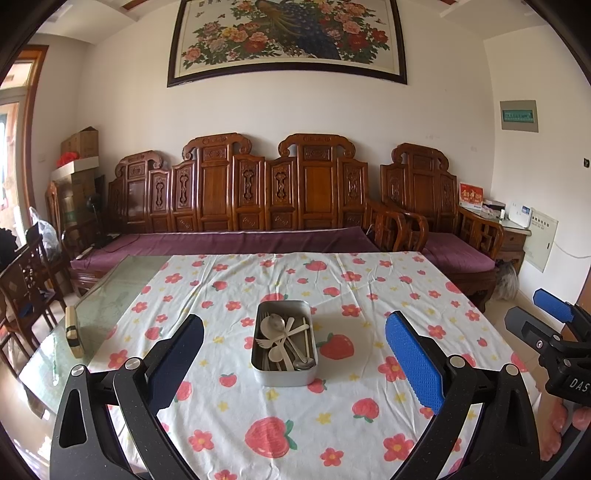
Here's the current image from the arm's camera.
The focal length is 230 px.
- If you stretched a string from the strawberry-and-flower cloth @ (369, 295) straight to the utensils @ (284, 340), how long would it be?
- 0.305 m
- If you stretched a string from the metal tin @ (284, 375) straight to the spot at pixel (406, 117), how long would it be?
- 1.785 m
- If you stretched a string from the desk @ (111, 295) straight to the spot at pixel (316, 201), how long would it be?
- 1.290 m
